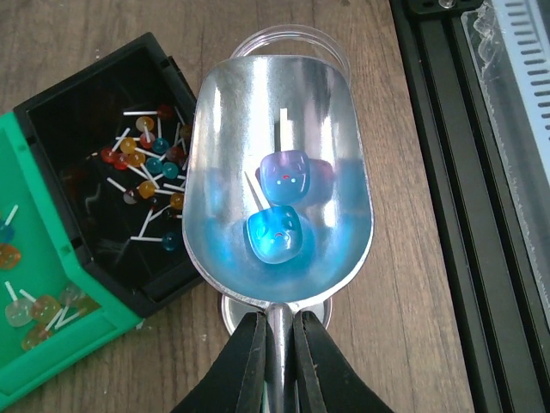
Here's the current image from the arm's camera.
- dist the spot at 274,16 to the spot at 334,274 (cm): 33.6
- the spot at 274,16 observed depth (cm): 34.8
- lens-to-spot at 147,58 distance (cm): 26.2
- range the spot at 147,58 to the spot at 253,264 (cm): 22.7
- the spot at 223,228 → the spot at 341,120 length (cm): 5.8
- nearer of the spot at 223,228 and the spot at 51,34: spot at 223,228
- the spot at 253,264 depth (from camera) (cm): 10.7
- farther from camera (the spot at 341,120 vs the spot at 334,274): spot at 341,120
